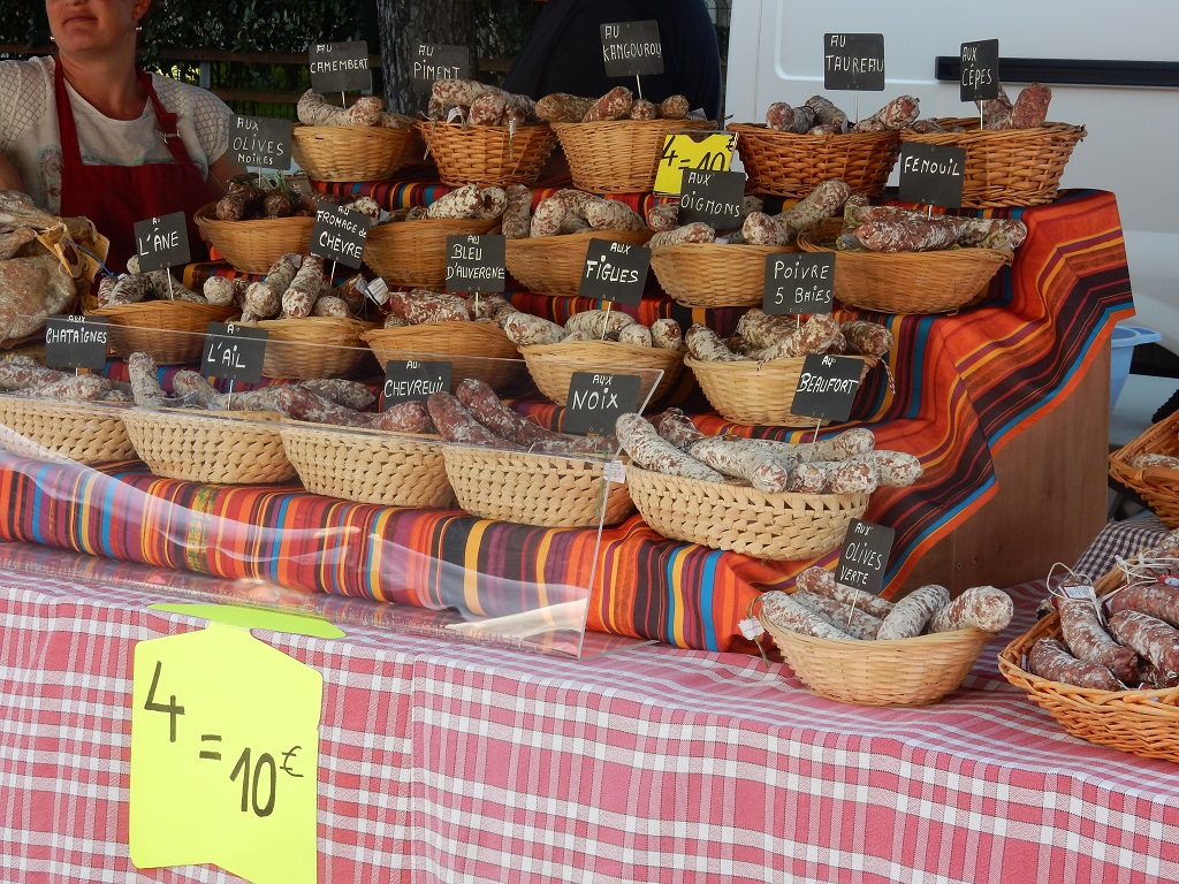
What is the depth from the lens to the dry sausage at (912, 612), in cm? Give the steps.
Edge pixels: (936, 584), (886, 640)
True size parallel to the image plane ≈ 7.9 cm
Apparent size = √((936 - 886)² + (640 - 584)²) = 75 px
Focal length ≈ 3360 px
Distance from the camera = focal length × true size / apparent size = 3360 × 7.9 / 75 = 353.9 cm
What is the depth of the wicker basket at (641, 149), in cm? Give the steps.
Edge pixels: (551, 129), (716, 125)
True size parallel to the image plane ≈ 22.0 cm
Apparent size = √((716 - 551)² + (129 - 125)²) = 165 px
Distance from the camera = focal length × true size / apparent size = 3360 × 22.0 / 165 = 448.0 cm
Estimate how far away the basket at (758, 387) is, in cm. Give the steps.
Edge pixels: (683, 360), (804, 363)
True size parallel to the image plane ≈ 15.1 cm
Apparent size = √((804 - 683)² + (363 - 360)²) = 121 px
Distance from the camera = focal length × true size / apparent size = 3360 × 15.1 / 121 = 419.3 cm
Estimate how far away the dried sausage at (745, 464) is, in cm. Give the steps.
Edge pixels: (696, 442), (787, 483)
True size parallel to the image plane ≈ 11.0 cm
Apparent size = √((787 - 696)² + (483 - 442)²) = 100 px
Distance from the camera = focal length × true size / apparent size = 3360 × 11.0 / 100 = 369.6 cm
